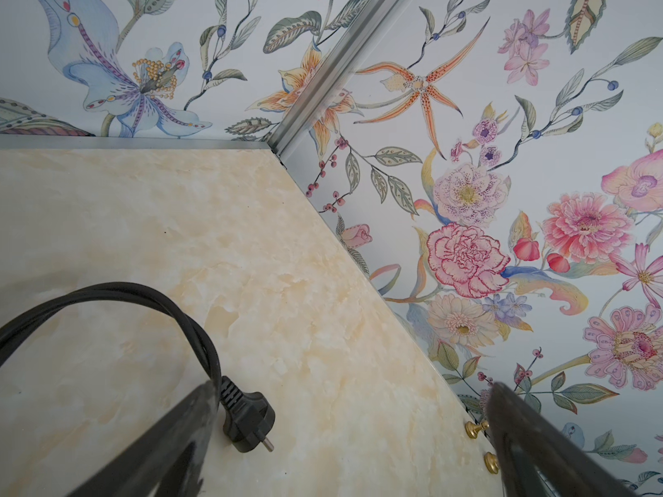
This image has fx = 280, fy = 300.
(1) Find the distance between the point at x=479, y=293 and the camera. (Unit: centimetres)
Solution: Around 52.7 centimetres.
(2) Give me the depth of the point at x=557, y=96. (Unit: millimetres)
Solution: 395 millimetres, roughly.
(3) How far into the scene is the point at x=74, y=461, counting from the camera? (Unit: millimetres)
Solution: 184 millimetres, roughly.
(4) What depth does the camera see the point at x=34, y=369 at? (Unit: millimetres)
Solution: 195 millimetres, roughly.
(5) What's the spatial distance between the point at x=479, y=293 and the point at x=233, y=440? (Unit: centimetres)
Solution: Close to 47.6 centimetres.
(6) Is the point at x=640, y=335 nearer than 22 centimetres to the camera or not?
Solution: No
